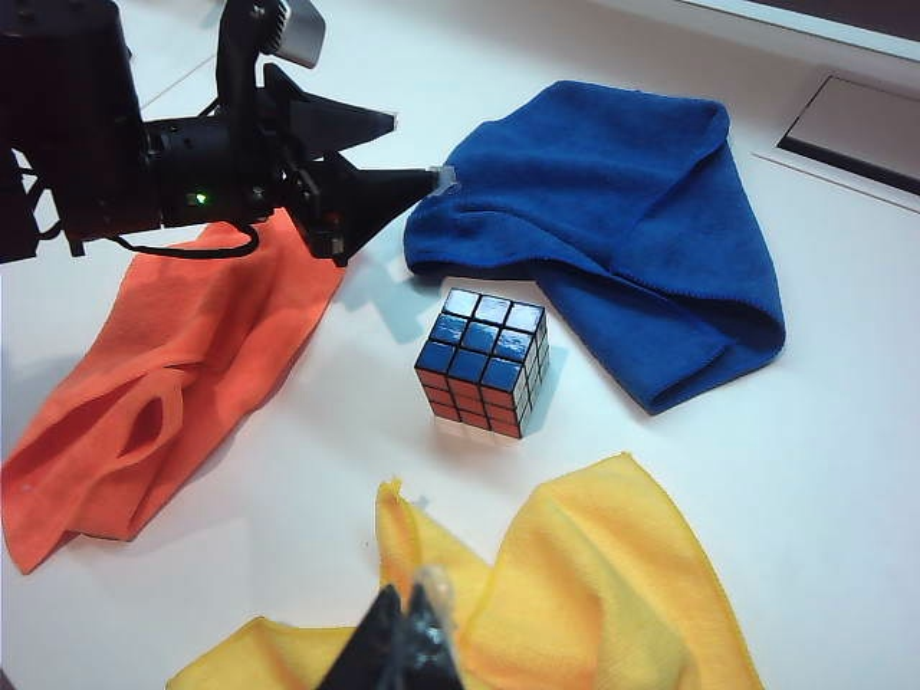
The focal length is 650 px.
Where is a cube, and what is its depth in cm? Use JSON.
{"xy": [483, 358], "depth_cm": 35.0}
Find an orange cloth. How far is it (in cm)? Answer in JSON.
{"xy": [199, 338], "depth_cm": 40.9}
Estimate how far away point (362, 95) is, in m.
0.592
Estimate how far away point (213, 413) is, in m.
0.410
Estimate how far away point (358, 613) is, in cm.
34.4
